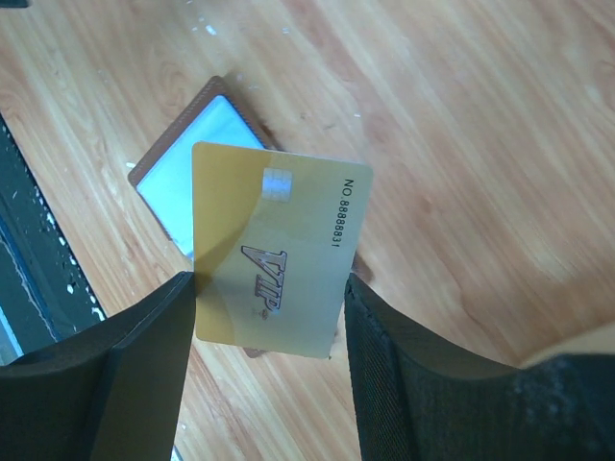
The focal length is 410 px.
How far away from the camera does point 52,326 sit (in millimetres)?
359

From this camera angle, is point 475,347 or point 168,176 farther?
point 168,176

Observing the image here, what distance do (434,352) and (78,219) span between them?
13.15 inches

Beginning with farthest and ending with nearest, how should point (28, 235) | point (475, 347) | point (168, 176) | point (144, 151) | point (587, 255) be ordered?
point (28, 235)
point (144, 151)
point (168, 176)
point (475, 347)
point (587, 255)

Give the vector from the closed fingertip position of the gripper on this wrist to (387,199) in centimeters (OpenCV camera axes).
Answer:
(5.9, -3.6, 8.6)

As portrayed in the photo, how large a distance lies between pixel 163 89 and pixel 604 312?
0.29 m

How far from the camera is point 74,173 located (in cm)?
32.8

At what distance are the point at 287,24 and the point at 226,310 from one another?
0.18 metres

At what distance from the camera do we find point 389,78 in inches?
8.91

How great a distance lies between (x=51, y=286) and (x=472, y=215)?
1.142 ft

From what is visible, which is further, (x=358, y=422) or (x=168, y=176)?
(x=168, y=176)

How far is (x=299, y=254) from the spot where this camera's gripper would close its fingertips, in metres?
0.02

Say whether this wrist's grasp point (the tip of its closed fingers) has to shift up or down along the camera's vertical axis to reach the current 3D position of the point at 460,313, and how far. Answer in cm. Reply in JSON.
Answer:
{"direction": "down", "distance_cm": 2.6}

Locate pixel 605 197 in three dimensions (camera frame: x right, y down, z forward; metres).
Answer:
(0.137, -0.015, 0.197)

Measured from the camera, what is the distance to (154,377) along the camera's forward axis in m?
0.10

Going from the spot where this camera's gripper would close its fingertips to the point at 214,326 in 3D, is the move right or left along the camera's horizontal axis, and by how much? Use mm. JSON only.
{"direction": "left", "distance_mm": 22}

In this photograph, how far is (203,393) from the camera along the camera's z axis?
30.3 cm

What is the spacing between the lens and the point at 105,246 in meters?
0.32

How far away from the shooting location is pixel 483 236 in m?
0.22

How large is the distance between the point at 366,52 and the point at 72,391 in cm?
22.0

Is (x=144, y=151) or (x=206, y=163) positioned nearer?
(x=206, y=163)

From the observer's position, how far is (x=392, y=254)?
238 mm

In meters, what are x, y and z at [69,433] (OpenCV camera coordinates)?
(-0.036, 0.031, 0.060)

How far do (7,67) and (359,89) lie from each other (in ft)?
1.05

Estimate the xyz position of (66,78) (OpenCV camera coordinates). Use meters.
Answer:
(-0.194, -0.123, 0.319)

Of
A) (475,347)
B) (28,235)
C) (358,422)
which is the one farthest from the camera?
(28,235)

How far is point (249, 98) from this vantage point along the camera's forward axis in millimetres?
260
